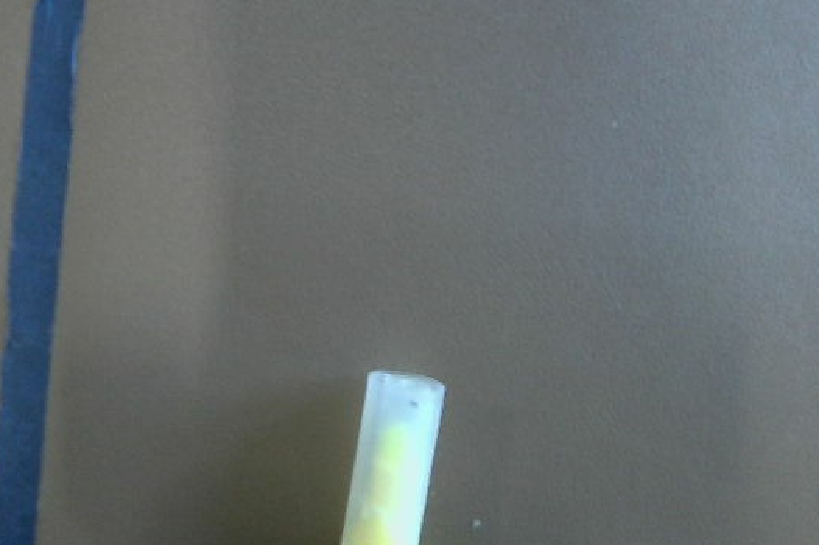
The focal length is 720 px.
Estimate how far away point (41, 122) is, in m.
0.146
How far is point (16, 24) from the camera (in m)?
0.145
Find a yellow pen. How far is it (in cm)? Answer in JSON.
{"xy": [400, 413], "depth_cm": 14.1}
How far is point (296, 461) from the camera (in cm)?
15.2
